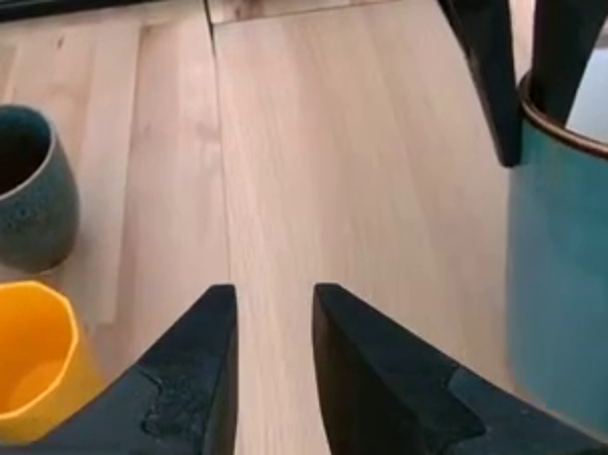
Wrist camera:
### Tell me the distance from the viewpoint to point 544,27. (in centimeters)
22.1 centimeters.

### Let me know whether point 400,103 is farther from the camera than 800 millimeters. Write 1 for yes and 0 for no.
0

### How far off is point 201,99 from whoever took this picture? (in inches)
24.8 inches.

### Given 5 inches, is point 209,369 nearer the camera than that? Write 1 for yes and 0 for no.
1

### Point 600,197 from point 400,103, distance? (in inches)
8.2 inches.

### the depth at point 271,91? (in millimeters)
411 millimeters.

